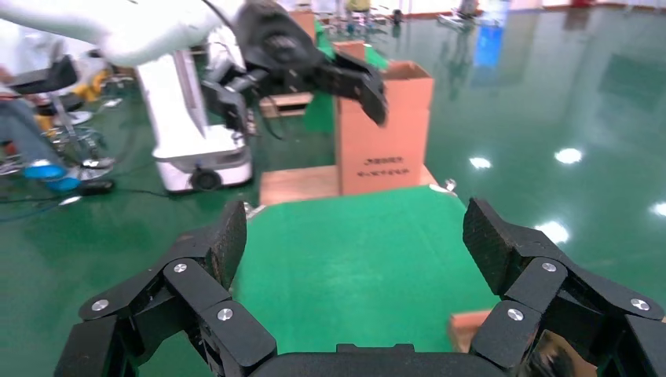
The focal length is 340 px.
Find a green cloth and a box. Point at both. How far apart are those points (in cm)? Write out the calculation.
Green cloth: pixel (359, 275), depth ~ 75.1 cm
Box: pixel (380, 157), depth ~ 168.4 cm
Difference in the image plane ~ 39.1 cm
Depth difference = 168.4 - 75.1 = 93.3 cm
Total distance = sqrt(difference in the image plane**2 + depth difference**2) = sqrt(39.1**2 + 93.3**2) = 101.2 cm
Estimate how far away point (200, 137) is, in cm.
224.4
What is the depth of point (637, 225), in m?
1.845
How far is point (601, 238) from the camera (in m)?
1.782
